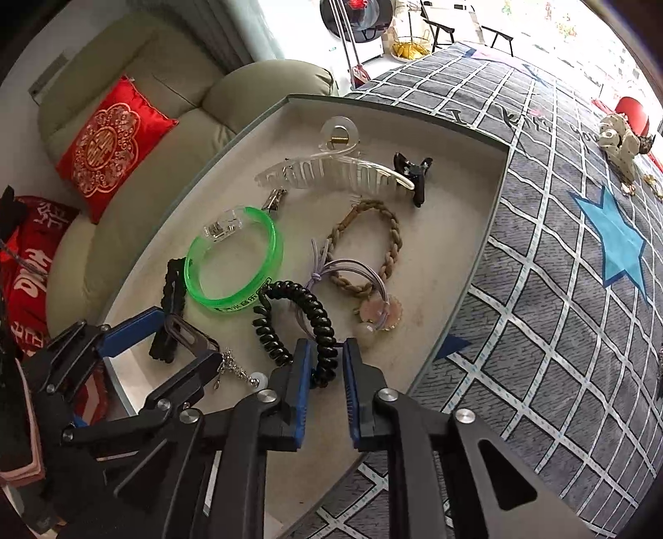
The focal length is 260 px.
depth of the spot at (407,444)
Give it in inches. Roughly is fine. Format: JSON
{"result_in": 2}
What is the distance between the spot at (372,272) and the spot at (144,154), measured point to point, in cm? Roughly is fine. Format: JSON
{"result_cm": 76}
